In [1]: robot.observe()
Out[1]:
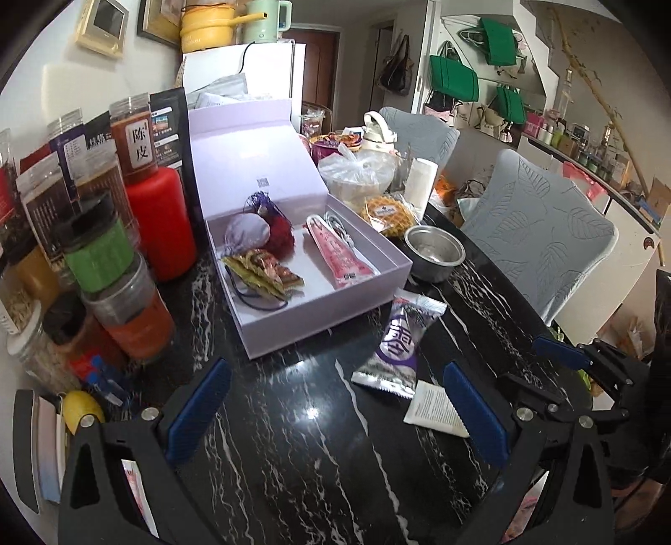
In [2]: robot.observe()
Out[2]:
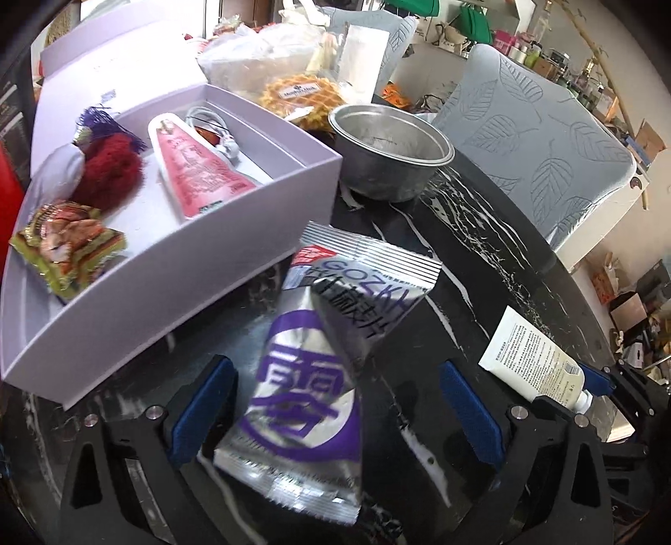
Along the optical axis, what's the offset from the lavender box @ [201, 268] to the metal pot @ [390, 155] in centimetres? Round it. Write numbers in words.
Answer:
three centimetres
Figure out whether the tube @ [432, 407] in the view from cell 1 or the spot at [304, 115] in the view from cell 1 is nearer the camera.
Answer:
the tube @ [432, 407] in the view from cell 1
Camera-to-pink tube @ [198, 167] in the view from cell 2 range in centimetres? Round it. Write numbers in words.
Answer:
fifteen centimetres
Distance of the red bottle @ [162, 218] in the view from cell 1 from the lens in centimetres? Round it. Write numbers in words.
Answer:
twenty-seven centimetres
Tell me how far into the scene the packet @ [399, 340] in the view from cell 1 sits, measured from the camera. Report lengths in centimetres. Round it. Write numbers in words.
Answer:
twenty-five centimetres
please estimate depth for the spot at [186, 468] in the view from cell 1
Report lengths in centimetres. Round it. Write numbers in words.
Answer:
seventeen centimetres
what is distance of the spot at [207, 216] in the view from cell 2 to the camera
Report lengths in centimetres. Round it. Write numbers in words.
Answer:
nine centimetres
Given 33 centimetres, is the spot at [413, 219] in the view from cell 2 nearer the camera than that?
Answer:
yes
